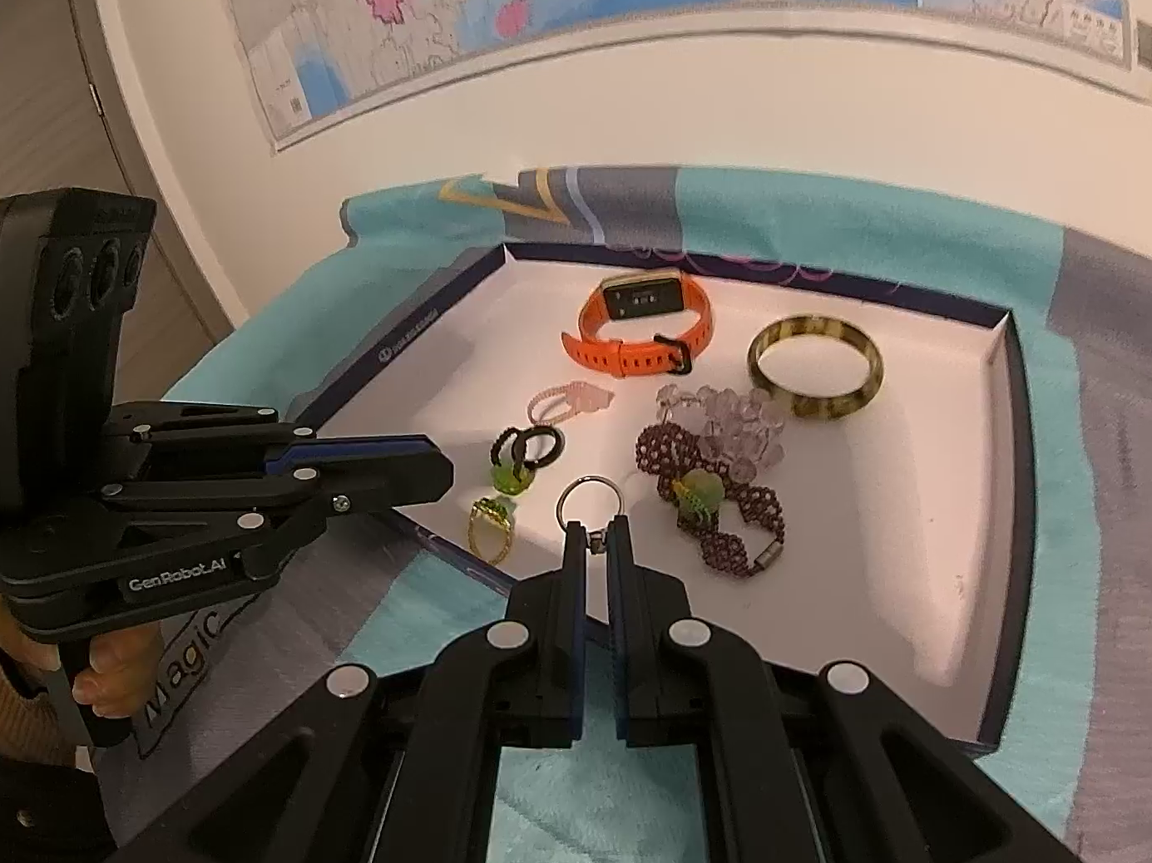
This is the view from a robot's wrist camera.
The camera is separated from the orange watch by 10.1 inches.
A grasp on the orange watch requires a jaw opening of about 2.6 inches.
